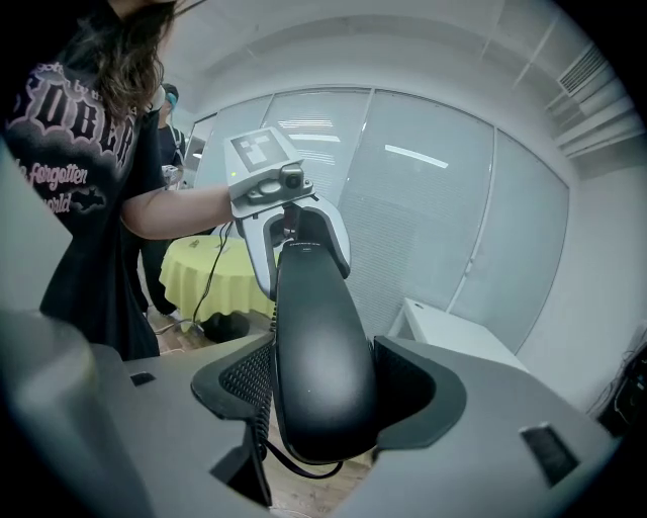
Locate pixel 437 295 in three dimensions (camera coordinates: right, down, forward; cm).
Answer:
(87.3, 29.1, 101.0)

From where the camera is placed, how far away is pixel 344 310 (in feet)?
0.357

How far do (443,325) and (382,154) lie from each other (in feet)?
4.200

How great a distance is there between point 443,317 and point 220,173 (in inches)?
105.59

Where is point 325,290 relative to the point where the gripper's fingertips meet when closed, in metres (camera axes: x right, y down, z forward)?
(0.007, -0.027, 0.014)

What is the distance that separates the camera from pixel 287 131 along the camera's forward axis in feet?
3.971

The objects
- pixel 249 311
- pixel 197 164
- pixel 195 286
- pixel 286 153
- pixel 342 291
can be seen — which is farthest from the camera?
pixel 197 164

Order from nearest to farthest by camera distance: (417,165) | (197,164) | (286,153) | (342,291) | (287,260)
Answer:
(342,291) < (287,260) < (286,153) < (417,165) < (197,164)

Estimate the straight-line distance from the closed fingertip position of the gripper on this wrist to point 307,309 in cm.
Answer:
1.7

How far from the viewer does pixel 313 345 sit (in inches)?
3.48

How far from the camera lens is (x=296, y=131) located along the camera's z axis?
3.878 ft

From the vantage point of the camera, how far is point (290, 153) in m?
0.167

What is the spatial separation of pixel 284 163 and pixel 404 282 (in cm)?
117.5

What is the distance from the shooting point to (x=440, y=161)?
0.874 metres

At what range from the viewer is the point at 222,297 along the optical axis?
2.327 ft

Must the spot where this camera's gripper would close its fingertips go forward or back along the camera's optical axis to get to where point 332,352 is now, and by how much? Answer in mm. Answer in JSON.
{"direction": "back", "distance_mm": 21}

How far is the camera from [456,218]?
899 millimetres

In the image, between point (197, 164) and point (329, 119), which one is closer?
point (329, 119)

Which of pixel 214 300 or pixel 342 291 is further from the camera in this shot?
pixel 214 300

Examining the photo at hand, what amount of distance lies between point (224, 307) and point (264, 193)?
2.631 feet

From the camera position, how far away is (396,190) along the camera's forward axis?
1017mm

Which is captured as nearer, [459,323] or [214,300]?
[214,300]

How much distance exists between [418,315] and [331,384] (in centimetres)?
99.2

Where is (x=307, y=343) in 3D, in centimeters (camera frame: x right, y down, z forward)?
(-1.1, 5.4, 9.0)

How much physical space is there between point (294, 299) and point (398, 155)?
4.333ft

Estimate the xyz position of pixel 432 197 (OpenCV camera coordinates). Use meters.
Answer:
(0.789, -0.443, 0.942)

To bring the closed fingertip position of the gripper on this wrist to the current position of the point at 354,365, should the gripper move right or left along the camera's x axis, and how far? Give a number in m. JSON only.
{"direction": "right", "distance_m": 0.025}
